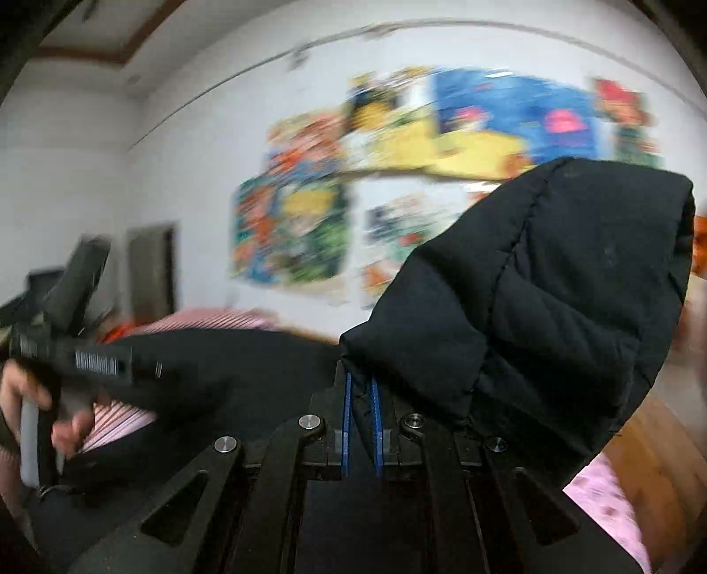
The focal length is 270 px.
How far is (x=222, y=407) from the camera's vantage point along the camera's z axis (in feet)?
1.15

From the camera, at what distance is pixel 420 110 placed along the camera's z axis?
58.4cm

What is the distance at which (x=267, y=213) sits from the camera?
839 mm

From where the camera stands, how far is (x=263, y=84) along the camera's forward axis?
0.78 m

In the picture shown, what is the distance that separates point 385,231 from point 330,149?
0.30 metres

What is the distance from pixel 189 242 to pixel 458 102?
1175mm

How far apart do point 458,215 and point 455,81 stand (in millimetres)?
401

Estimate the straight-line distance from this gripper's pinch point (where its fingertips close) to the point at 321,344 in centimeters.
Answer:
40.4

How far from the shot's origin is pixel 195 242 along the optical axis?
103.5 cm

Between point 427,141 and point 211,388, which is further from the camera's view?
point 427,141

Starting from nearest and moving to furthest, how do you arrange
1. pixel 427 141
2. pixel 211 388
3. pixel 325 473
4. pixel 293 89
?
pixel 325 473 < pixel 211 388 < pixel 427 141 < pixel 293 89

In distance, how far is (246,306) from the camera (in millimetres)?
939

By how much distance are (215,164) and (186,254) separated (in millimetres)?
438

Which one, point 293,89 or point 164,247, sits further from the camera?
point 164,247

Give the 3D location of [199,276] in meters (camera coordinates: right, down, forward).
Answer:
(-0.683, -0.095, 1.055)

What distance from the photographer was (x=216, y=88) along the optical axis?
887mm

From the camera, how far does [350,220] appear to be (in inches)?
28.55

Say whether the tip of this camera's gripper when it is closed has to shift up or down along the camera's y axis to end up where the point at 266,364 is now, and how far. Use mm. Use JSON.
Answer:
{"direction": "down", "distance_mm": 79}

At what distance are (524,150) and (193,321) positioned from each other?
86.3 centimetres

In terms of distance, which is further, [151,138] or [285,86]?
[151,138]

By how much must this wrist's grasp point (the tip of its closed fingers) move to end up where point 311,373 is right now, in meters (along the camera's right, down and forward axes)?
(-0.077, 0.096, 0.336)

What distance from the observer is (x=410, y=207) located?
654mm

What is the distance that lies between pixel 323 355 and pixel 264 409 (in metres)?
0.16

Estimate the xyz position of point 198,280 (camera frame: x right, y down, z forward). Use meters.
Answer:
(-0.692, -0.080, 1.062)

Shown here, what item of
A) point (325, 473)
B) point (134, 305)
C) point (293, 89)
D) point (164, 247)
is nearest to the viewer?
point (325, 473)

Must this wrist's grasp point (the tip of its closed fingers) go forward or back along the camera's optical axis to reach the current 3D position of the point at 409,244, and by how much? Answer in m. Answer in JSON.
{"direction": "forward", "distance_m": 0.541}

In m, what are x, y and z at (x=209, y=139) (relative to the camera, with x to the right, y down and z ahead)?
(-0.641, -0.701, 0.927)
